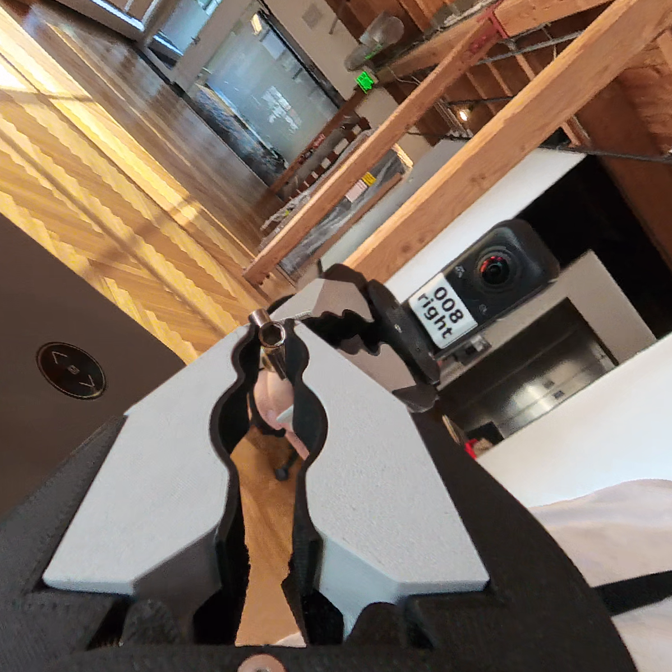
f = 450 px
Q: Range to pixel (659, 78) (feet)?
A: 13.0ft
Q: does pixel (390, 504) exceed 0.12ft in distance from the camera
A: yes
Q: Depth-wise, which is further back, pixel (56, 263) or pixel (100, 176)?
A: pixel (100, 176)
Q: Find the distance between pixel (431, 351) and the camera. Report lengths in feet.
A: 1.0ft
Q: depth from camera for pixel (111, 245)
Report lengths in feet.
A: 9.2ft
Q: At what distance from the camera does pixel (158, 173) appear (feet)?
A: 15.2ft
Q: how far pixel (111, 245) from pixel (659, 78)
Report lengths in feet.
A: 13.9ft
